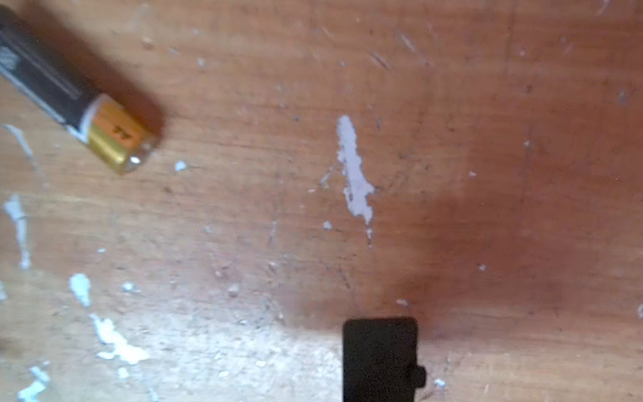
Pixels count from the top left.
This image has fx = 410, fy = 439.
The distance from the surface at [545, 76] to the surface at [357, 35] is 51 millimetres.
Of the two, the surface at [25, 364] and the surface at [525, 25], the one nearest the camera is the surface at [525, 25].
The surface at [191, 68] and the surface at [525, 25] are 90 millimetres apart.
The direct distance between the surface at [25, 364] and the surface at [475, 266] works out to 146 millimetres.
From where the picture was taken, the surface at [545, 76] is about 107 millimetres away.
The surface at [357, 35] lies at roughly 111 millimetres from the camera.
